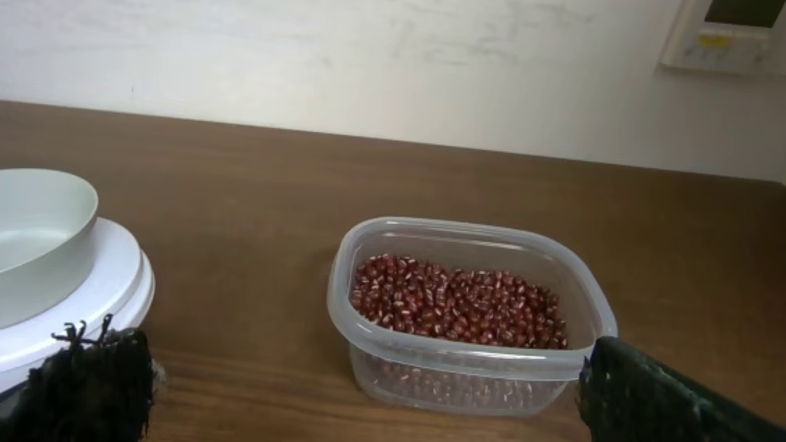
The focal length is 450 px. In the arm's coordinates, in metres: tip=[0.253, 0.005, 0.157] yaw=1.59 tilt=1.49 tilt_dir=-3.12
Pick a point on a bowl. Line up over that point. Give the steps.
Bowl: at (14, 214)
Going straight down, the gripper lands: below the image
Offset right in the image ~ -0.241 m
Offset up in the image ~ 0.192 m
Image right, in the arm's axes = (cos(yaw), sin(yaw)) = (cos(1.59), sin(1.59)) = (-0.019, 1.000)
Image up, in the arm's axes = (-sin(yaw), cos(yaw)) = (-1.000, -0.019)
Move = offset right * image right + offset up * image up = -0.241 * (-0.019, 1.000) + 0.192 * (-1.000, -0.019) = (-0.187, -0.245) m
Goal = tip + move = (0.253, 0.005) + (-0.187, -0.245) = (0.066, -0.240) m
Distance to move = sqrt((-0.187)**2 + (-0.245)**2) = 0.308 m
Lined up already (within 0.02 m)? 0.308 >= 0.02, so no
